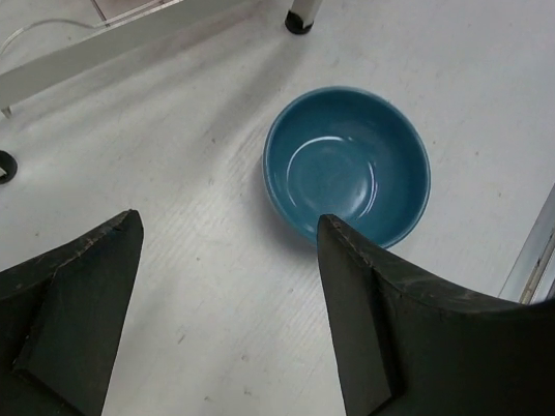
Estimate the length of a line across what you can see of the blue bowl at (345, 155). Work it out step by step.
Actual span ≈ 11.7 cm
Edge pixels: (263, 160), (429, 171)
Span in pixels = √((429 - 263)² + (171 - 160)²) = 166 px
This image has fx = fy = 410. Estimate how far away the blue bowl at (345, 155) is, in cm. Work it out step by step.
Distance from the camera = focal length · actual span / span in pixels = 410 · 11.7 / 166 = 28.9 cm
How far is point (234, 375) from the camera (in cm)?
26.6
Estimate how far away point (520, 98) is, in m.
0.356
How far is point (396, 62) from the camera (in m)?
0.348
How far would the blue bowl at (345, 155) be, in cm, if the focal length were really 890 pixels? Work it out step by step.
Distance from the camera = focal length · actual span / span in pixels = 890 · 11.7 / 166 = 62.7 cm
